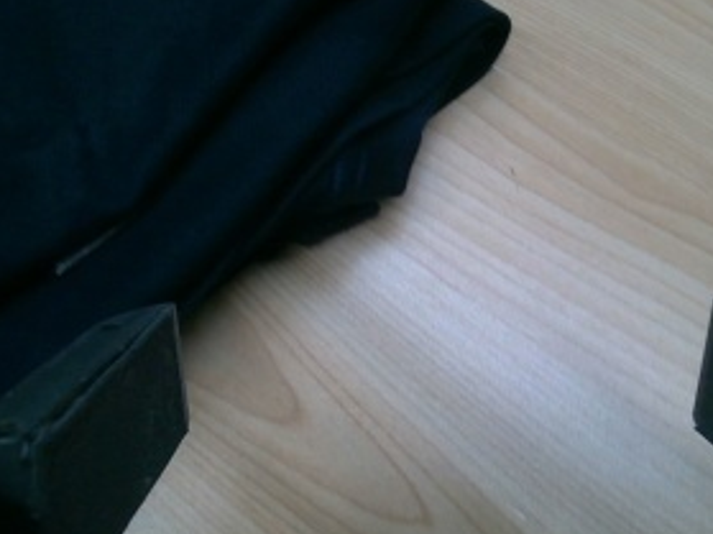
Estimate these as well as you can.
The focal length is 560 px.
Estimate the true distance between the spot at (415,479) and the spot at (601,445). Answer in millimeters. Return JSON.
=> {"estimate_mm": 49}
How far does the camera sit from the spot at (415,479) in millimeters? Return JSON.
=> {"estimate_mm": 133}
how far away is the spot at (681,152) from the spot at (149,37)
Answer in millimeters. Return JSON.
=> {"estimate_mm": 173}
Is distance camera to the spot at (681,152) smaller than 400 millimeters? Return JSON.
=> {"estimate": true}
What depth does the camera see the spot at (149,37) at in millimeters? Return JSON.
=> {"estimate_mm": 158}
